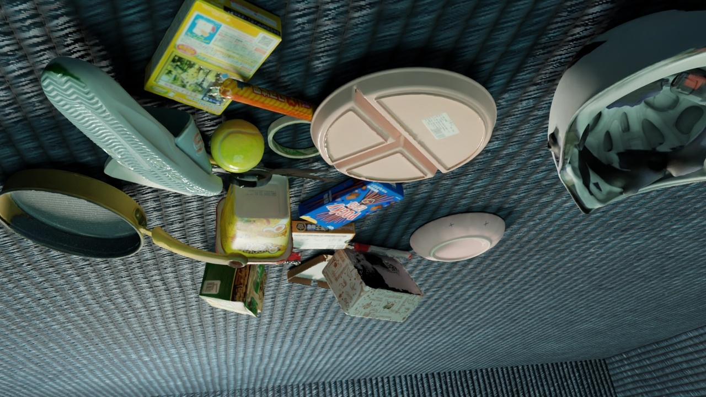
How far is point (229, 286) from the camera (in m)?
0.952
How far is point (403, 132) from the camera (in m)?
0.612
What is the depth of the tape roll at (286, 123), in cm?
66.4
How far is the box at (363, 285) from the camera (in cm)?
107.1
